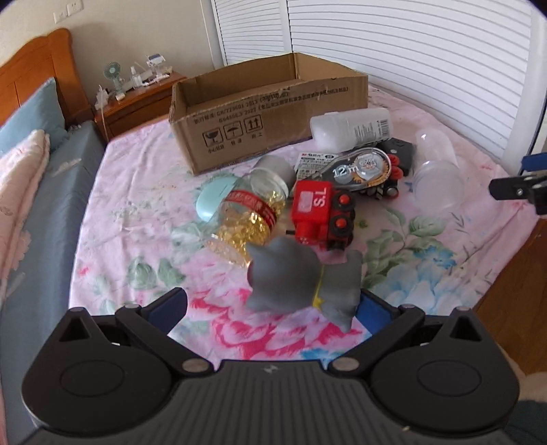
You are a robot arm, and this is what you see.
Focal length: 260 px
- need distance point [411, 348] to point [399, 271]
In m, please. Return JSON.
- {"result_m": 0.132}
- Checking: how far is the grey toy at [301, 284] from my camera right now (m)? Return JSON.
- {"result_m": 0.139}
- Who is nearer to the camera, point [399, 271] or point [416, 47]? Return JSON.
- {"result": "point [399, 271]"}
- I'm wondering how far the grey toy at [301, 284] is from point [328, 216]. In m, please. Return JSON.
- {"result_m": 0.070}
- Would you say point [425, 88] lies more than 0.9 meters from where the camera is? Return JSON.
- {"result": false}
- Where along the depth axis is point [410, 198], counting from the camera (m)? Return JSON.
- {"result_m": 0.228}
